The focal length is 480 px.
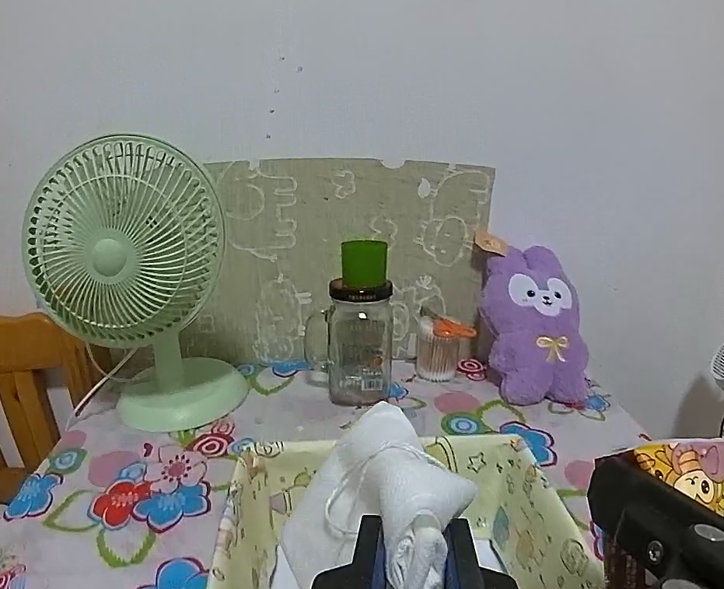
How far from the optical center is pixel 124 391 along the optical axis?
21.50 inches

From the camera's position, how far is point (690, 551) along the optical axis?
5.7 cm

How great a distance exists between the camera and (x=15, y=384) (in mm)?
616

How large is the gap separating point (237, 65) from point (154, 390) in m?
0.425

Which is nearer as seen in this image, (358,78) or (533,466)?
(533,466)

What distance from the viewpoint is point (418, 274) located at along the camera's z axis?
0.661m

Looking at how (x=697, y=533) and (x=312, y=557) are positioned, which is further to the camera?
(x=312, y=557)

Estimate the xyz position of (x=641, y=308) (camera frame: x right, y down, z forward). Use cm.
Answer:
(45.3, 0.3, 69.3)

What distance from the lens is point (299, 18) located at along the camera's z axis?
55.6cm

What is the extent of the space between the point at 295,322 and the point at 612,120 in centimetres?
55.1

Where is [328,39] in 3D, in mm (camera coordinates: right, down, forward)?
(-50, -341, 568)

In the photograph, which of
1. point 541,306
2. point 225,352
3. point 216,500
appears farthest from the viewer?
point 225,352

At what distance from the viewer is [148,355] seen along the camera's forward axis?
647 millimetres

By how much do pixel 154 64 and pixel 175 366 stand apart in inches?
16.05

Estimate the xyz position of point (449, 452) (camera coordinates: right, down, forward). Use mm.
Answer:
(59, 105, 304)

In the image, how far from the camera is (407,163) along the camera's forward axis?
2.034 ft

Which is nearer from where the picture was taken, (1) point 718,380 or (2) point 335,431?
(2) point 335,431

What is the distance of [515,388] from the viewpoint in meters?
0.548

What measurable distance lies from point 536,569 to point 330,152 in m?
0.531

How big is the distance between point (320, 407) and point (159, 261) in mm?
254

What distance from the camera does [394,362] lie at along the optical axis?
2.200ft

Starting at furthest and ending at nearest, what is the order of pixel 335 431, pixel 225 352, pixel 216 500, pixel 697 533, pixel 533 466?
pixel 225 352, pixel 335 431, pixel 216 500, pixel 533 466, pixel 697 533

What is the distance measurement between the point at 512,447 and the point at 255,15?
1.954 ft
